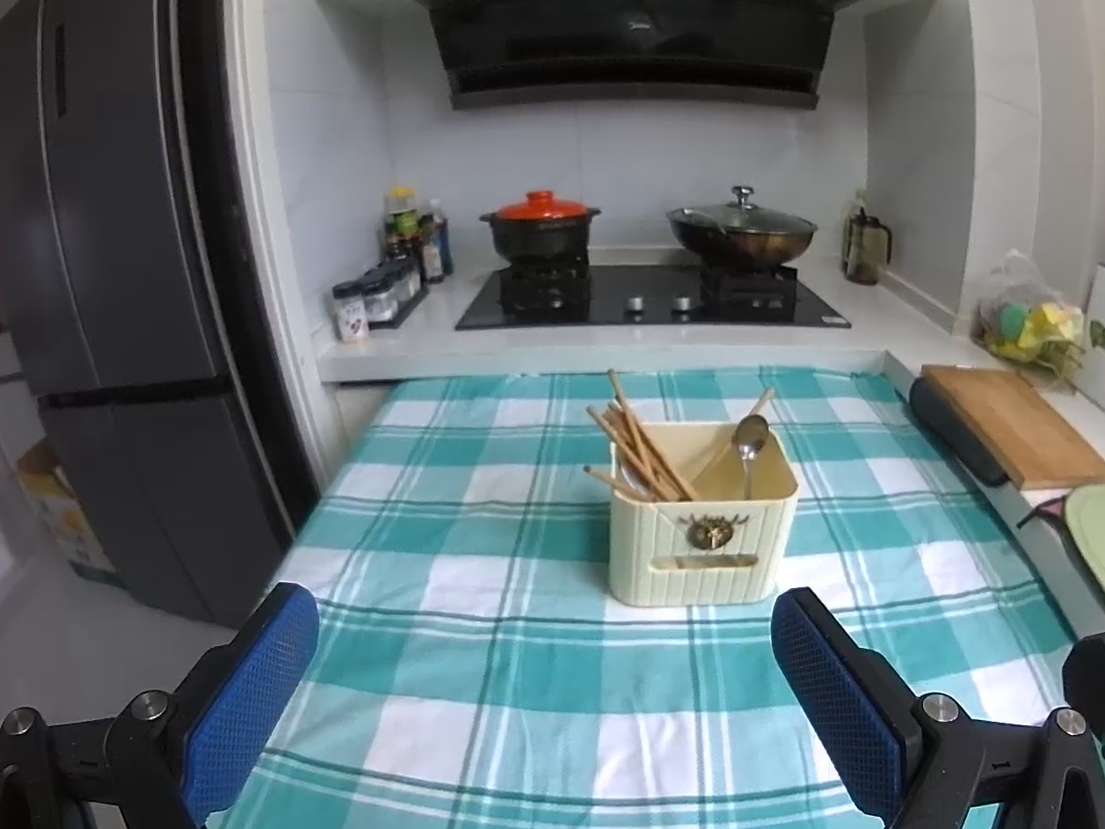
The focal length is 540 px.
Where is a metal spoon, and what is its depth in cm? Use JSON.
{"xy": [753, 430], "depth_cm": 48.9}
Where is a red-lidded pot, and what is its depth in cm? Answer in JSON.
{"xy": [538, 228], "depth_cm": 99.8}
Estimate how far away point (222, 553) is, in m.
1.150
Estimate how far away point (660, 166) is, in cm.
121.4
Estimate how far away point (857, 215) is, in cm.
110.4
